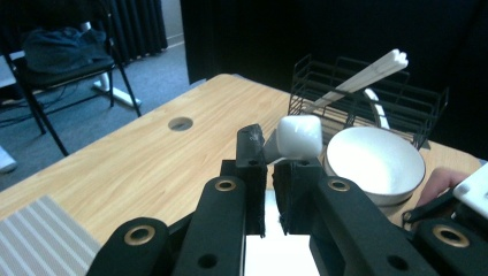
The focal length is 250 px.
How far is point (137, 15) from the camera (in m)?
2.125
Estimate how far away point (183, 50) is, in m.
2.558
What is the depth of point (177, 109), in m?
0.550
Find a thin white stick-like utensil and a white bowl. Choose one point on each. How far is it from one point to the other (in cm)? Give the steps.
Thin white stick-like utensil: pixel (368, 77), depth ≈ 31.2 cm
White bowl: pixel (373, 161), depth ≈ 34.5 cm
Offset across the image ≈ 11.1 cm
Depth offset = 34.5 - 31.2 = 3.3 cm
Distance = √(offset across the image² + depth offset²) = √(11.1² + 3.3²) = 11.6 cm
